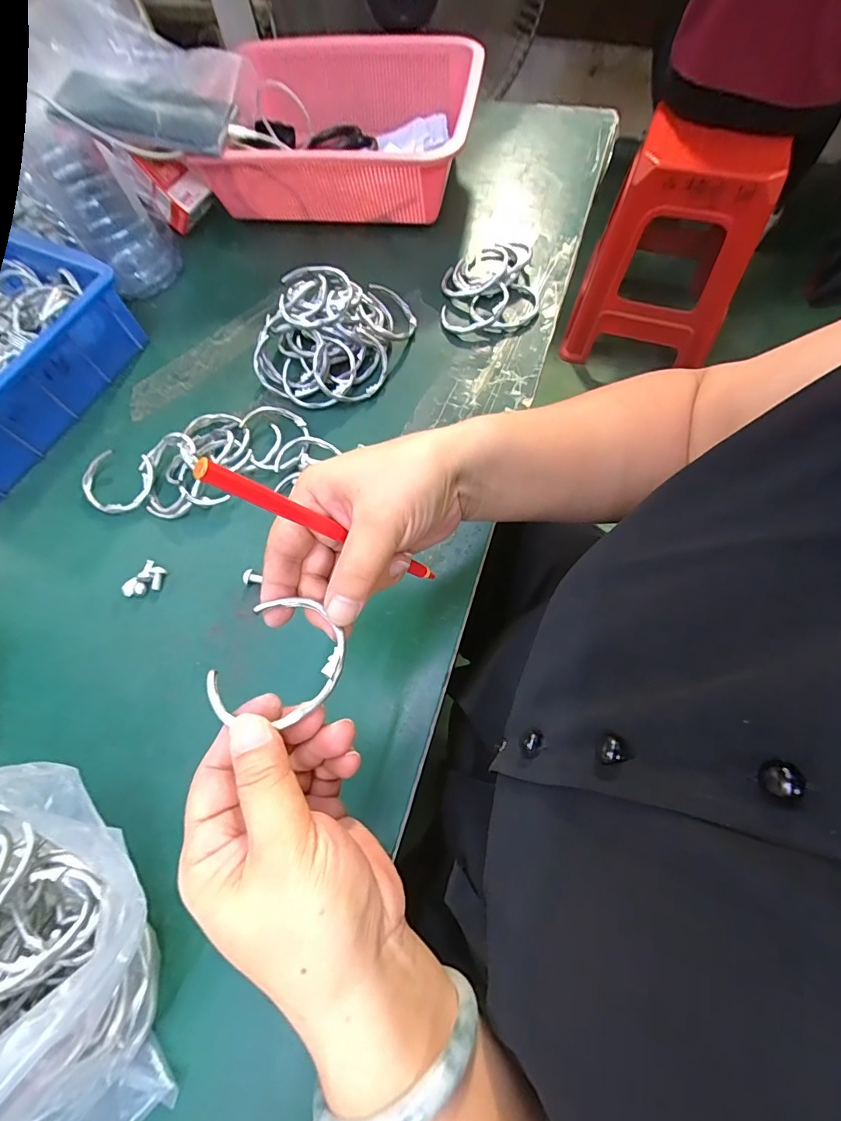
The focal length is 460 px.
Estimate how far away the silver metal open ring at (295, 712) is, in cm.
21.4
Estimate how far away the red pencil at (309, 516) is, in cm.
23.4
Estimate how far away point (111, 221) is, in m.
0.424
